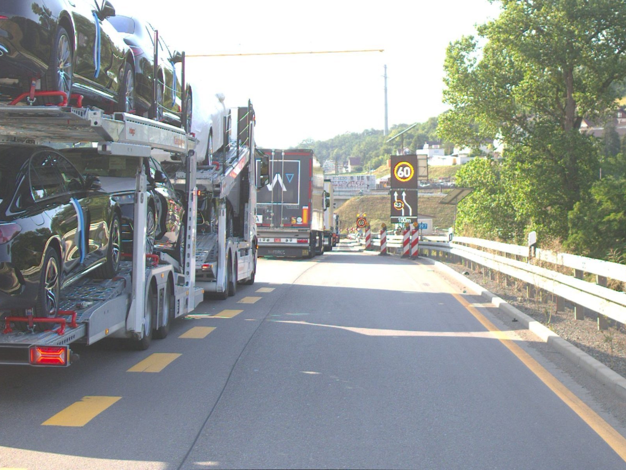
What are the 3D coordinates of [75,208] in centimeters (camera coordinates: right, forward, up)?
(-207, 1167, 23)

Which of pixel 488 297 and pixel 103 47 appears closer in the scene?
pixel 103 47

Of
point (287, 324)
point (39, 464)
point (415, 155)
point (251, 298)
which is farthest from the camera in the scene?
point (415, 155)

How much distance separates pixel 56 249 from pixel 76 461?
306 centimetres

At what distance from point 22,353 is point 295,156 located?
37.6m

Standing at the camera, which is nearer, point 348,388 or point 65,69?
point 65,69

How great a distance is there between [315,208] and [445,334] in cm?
3179

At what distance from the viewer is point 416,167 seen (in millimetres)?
67145

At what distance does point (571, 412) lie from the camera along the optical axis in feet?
34.3

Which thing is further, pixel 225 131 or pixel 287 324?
pixel 225 131

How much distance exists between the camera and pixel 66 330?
10616mm

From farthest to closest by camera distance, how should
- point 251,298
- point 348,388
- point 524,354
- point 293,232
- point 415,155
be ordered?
point 415,155, point 293,232, point 251,298, point 524,354, point 348,388

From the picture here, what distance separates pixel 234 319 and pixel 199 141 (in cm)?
255

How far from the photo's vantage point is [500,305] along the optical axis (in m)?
22.6

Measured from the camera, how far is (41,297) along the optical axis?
11.6 metres

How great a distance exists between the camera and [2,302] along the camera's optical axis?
11.4 m

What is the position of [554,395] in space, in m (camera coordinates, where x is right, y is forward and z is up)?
(2.05, 11.44, -1.35)

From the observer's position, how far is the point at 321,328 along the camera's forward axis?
17654 mm

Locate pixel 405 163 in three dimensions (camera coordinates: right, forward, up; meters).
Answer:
(4.66, 67.17, 3.55)

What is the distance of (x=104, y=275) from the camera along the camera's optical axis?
13.4 meters

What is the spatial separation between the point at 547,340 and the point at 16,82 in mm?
8104

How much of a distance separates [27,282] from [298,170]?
129 ft

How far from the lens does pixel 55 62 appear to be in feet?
33.5
